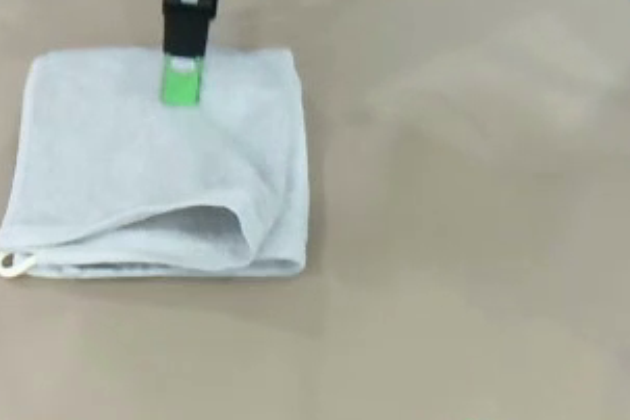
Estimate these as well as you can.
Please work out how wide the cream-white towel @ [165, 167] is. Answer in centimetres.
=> 19.9 cm
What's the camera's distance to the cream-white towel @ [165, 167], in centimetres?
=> 48.6 cm
